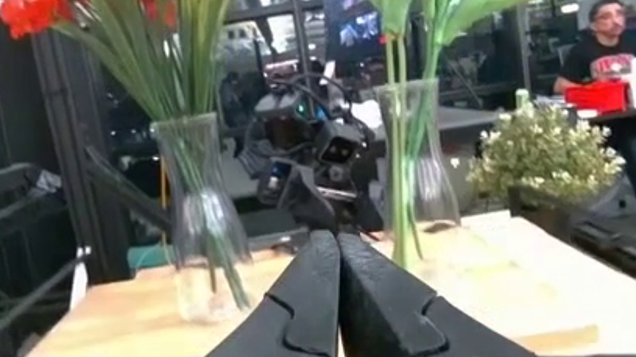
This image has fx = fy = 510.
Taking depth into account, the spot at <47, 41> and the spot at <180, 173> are 20 inches apart.
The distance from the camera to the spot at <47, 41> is 28 inches.
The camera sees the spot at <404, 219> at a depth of 14 inches.
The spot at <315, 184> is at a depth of 25 inches.
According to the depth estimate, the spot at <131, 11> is 12 inches from the camera.
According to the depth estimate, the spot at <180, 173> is 13 inches from the camera.
